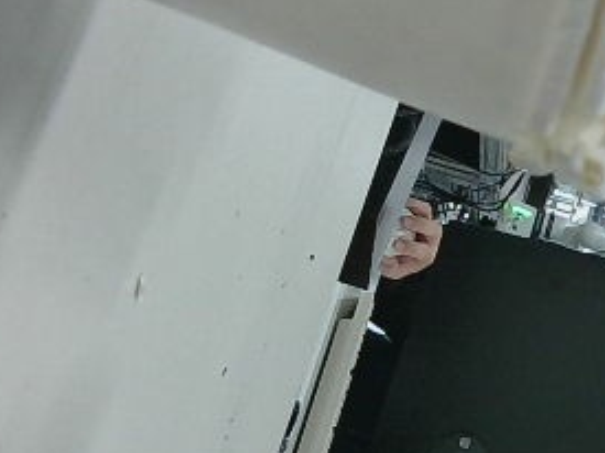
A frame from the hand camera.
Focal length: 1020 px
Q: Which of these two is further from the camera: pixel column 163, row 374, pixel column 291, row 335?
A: Pixel column 291, row 335
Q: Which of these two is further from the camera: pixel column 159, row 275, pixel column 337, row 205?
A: Pixel column 337, row 205
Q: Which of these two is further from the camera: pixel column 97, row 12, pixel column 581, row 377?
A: Pixel column 581, row 377
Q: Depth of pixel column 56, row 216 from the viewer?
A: 24.4 centimeters
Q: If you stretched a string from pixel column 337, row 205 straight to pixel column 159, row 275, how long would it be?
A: 22.0 centimeters
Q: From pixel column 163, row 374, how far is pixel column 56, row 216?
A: 11.7 centimeters
